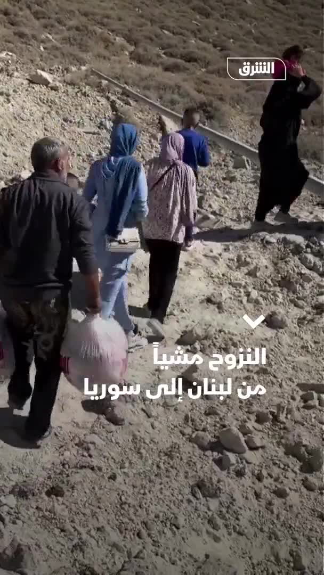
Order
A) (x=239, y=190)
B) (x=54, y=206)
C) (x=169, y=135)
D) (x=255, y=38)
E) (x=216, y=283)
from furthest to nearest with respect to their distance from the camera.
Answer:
(x=255, y=38) > (x=239, y=190) > (x=216, y=283) > (x=169, y=135) > (x=54, y=206)

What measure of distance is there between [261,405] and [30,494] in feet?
5.75

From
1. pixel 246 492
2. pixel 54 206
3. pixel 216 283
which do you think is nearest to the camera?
pixel 54 206

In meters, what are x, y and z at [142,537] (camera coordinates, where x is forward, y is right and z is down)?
(3.09, -0.09, 1.22)

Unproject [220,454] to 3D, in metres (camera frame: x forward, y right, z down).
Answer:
(3.72, 0.34, 0.98)

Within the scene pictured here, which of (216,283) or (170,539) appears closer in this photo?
(170,539)

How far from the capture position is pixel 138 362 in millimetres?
4539

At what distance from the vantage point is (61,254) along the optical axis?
3055mm

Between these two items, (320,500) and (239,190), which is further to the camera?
(239,190)

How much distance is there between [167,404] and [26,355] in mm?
1164

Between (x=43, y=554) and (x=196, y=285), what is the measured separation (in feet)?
10.4

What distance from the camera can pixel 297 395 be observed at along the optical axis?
14.6ft

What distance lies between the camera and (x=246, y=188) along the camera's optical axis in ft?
27.2

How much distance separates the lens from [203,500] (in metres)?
3.38

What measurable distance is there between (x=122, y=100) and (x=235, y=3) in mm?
8908

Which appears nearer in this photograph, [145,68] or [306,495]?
[306,495]

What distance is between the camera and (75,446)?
3.59 m

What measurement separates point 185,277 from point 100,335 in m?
2.65

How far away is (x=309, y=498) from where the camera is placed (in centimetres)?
353

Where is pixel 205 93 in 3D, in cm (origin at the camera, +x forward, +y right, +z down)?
(1352, 92, -412)

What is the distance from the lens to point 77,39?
13.9 m

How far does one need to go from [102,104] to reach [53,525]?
854 cm

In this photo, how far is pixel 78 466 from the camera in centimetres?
343
